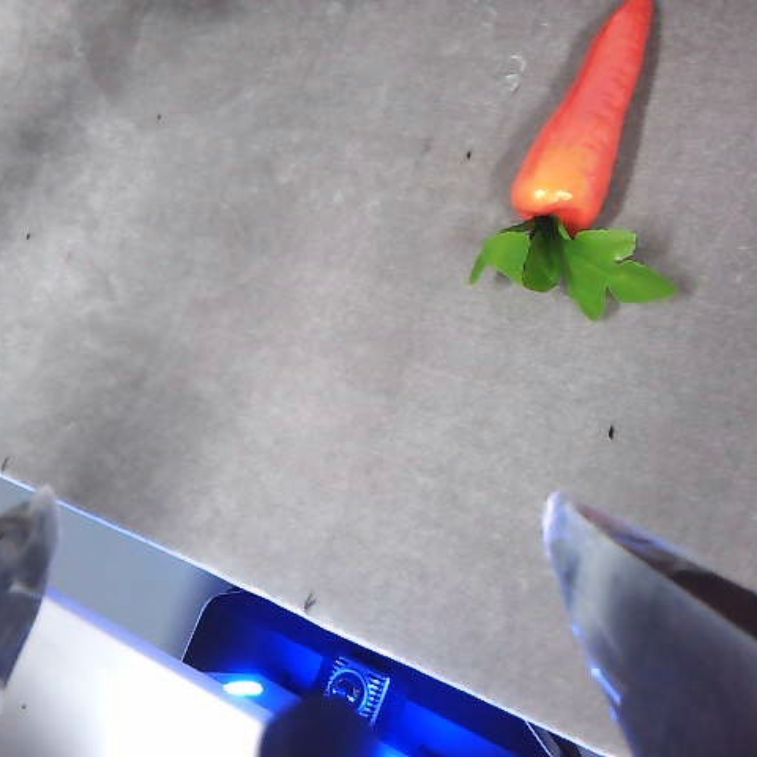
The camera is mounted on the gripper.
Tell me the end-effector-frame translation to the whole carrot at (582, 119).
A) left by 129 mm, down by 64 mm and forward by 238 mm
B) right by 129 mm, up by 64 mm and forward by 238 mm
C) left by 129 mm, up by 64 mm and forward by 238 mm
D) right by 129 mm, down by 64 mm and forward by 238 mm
B)
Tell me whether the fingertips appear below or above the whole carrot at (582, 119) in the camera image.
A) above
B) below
B)
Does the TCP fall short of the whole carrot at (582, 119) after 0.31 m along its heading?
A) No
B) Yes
A)
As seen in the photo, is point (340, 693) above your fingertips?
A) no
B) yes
A)
